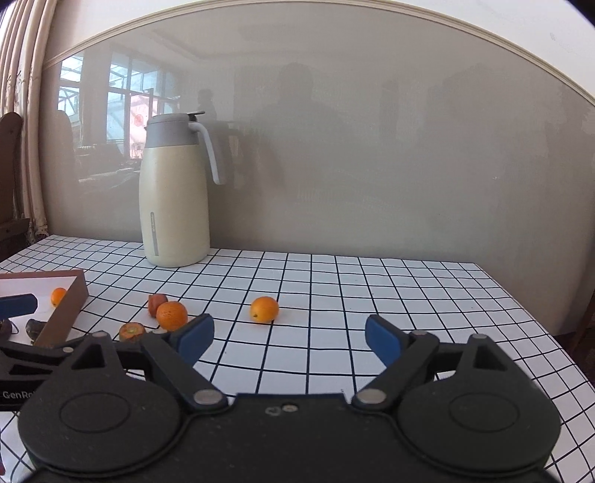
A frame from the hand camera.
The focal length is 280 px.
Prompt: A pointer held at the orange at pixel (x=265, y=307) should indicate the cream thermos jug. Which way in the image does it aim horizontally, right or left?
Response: Left

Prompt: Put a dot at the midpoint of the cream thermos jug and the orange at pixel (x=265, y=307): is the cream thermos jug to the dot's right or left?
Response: Left

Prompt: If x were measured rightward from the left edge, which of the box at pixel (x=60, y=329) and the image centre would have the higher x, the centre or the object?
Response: The centre

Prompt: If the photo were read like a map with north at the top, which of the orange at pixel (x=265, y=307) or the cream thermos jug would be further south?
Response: The orange

